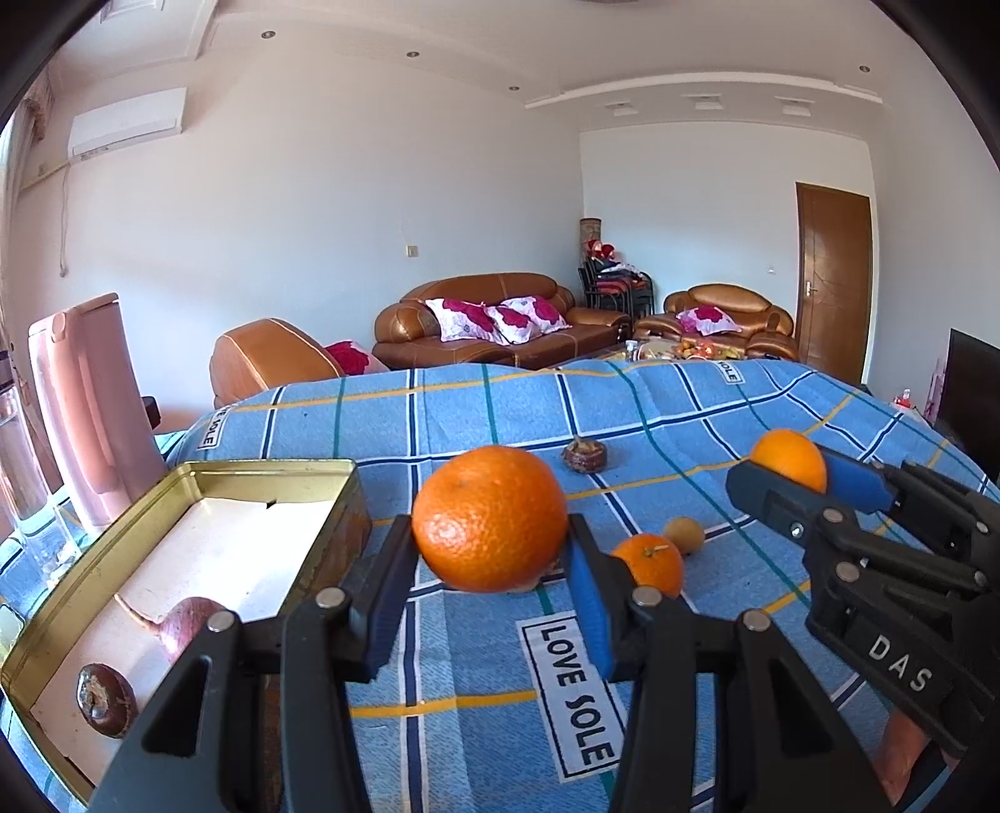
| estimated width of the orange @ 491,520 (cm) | 4 |
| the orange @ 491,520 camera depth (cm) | 10 |
